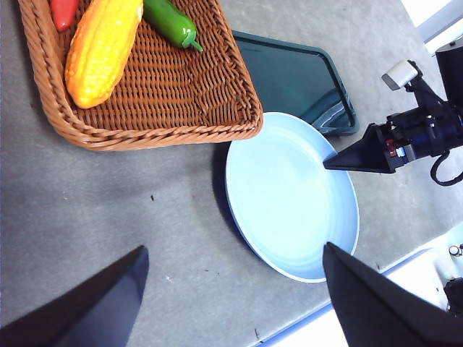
State the distance between the gripper fingertips and the green pepper. In millimeters, please. Just the number. Answer: 298
What up/down adjustment of the end effector, in its own frame, centers it on the corn (millimeters)? Answer: 73 up
Robot, how far are your fingertips from the dark tray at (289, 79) (millimeters)? Just the number. Answer: 416
In the wrist camera image, what side-to-side and up-down translation aligns the tool tip with the basket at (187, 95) (millimeters)? Answer: 55 to the left / 26 up
What forward advance puts the fingertips level with the basket (millimeters)? Just the number. Answer: 261
Give the lateral move that would center the gripper on the corn. In millimeters, please. Answer: 112 to the left
